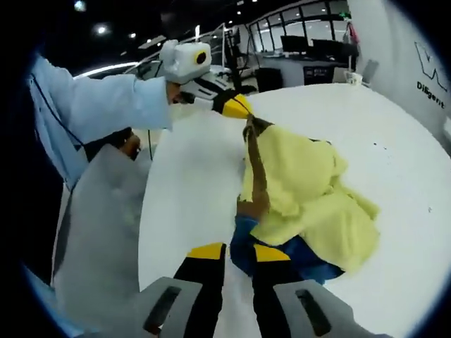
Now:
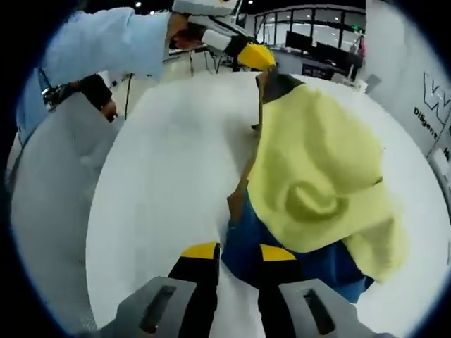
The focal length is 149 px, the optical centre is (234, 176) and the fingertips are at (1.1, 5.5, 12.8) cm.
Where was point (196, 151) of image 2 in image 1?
[207, 181]
